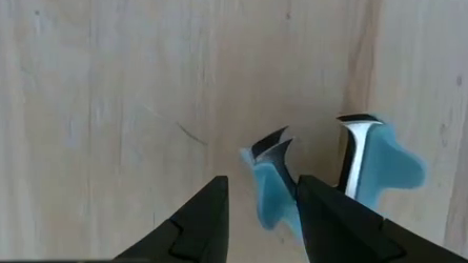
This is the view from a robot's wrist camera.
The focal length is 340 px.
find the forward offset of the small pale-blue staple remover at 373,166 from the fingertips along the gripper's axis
About 0.015 meters.
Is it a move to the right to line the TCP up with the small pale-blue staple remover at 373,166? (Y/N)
Y.
